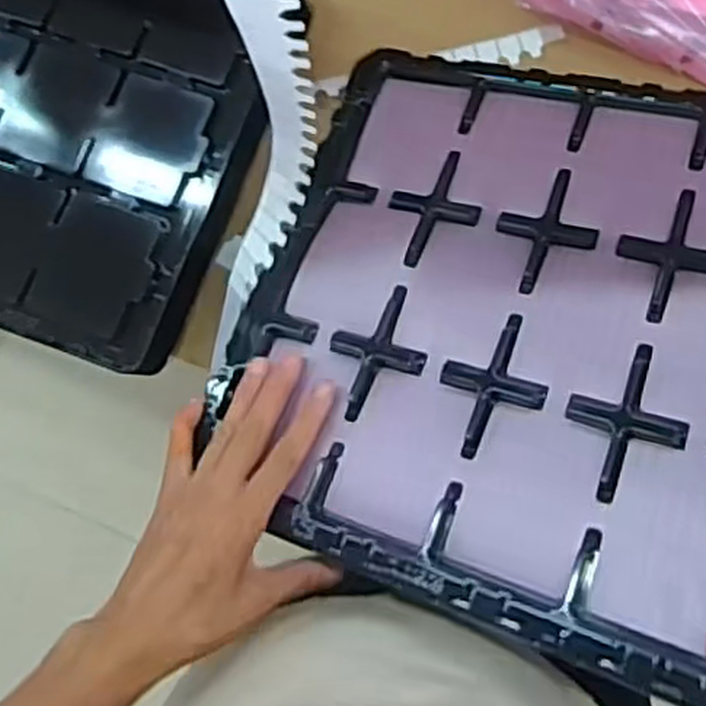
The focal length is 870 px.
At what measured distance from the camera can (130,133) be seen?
69.8cm

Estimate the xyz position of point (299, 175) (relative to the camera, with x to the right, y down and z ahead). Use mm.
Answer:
(-33, -113, 545)

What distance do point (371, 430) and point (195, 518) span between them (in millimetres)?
109

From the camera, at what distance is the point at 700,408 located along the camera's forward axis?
0.468 m

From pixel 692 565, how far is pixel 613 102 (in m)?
0.287

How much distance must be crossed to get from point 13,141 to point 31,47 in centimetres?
8.0

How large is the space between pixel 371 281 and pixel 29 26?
1.248ft

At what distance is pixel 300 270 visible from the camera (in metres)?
0.608

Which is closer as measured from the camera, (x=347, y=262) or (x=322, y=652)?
(x=322, y=652)

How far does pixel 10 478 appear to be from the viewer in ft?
4.855

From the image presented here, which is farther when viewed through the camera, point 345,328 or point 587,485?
point 345,328

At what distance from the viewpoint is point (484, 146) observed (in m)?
0.582

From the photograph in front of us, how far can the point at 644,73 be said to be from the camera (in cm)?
68.1

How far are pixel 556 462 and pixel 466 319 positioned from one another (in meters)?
0.105

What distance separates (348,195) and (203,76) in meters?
0.181

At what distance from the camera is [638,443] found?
47.7 cm

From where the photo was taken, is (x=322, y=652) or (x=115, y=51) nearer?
(x=322, y=652)

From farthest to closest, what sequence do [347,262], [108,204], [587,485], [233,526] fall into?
1. [108,204]
2. [347,262]
3. [233,526]
4. [587,485]

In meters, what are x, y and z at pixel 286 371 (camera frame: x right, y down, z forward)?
(-0.040, 0.008, 0.582)

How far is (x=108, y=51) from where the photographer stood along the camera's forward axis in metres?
0.701

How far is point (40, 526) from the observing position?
4.741 ft

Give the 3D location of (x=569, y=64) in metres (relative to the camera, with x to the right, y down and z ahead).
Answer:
(0.186, -0.247, 0.703)

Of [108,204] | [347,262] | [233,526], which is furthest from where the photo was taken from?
[108,204]
